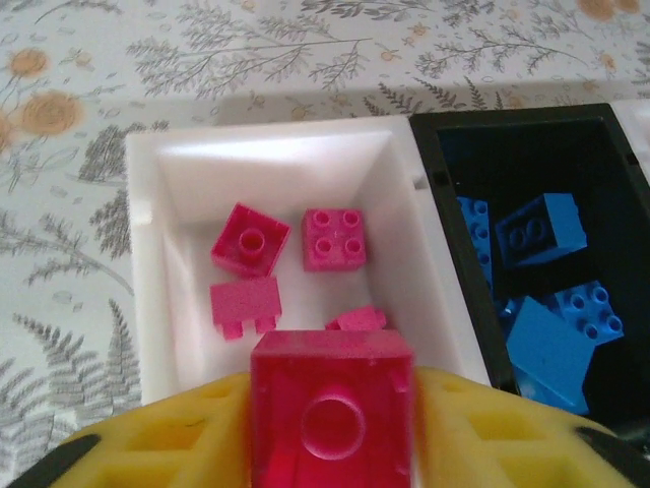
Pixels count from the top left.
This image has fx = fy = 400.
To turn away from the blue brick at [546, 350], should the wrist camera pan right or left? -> left
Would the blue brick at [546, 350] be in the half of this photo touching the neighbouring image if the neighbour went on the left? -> no
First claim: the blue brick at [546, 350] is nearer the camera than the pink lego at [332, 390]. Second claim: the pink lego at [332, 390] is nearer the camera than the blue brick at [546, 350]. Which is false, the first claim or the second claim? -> the first claim
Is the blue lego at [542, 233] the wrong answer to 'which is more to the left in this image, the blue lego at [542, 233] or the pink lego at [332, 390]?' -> yes
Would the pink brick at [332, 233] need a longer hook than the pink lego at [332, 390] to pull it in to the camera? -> yes
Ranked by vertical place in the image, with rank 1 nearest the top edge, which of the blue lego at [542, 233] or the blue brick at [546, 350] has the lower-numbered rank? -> the blue lego
